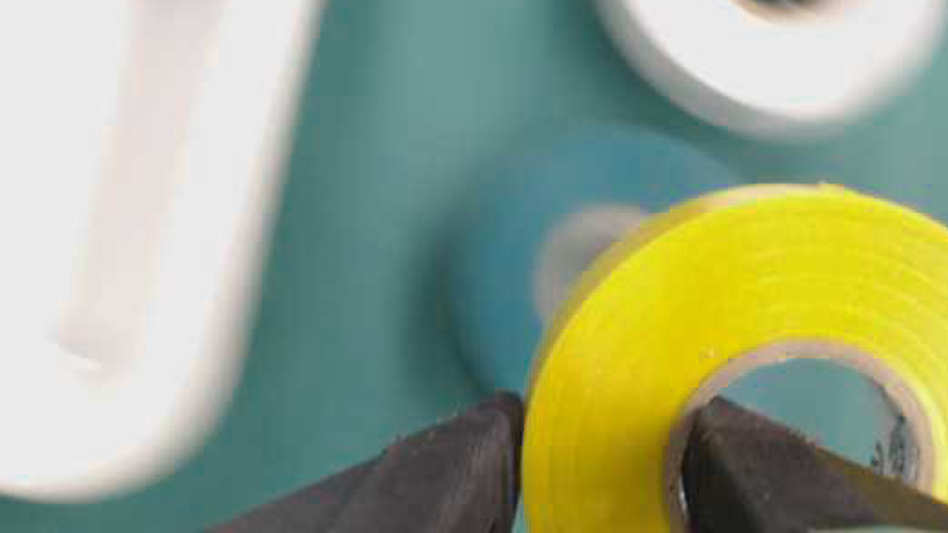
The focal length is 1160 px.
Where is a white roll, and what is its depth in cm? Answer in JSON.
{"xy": [757, 68], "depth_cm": 25.6}
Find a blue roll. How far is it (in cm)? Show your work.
Position in the image: (575, 191)
Opposite edges: (461, 329), (665, 135)
Span in pixels = sqrt((665 - 461)**2 + (329 - 135)**2) = 282 px
Real span ~ 6.2 cm
Depth = focal length * real span / span in pixels = 1160 * 6.2 / 282 = 25.5 cm
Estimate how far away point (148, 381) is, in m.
0.208
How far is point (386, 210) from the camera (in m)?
0.255
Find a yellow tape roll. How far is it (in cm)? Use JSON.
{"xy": [746, 277], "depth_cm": 12.0}
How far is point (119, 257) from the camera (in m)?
0.242
